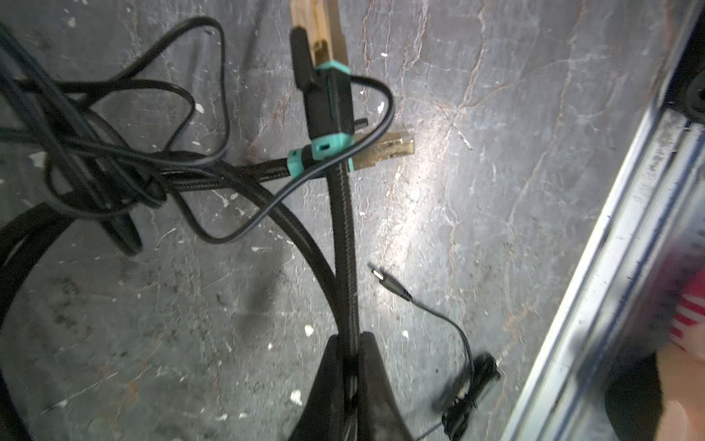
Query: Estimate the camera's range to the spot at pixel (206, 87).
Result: Approximately 13.0 cm.
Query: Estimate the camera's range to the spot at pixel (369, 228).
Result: Approximately 16.2 cm.
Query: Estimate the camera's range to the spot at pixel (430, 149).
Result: Approximately 15.8 cm.
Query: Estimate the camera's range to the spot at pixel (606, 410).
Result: Approximately 23.8 cm.
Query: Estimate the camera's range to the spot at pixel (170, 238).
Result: Approximately 14.2 cm.
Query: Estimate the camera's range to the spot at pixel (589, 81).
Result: Approximately 16.7 cm.
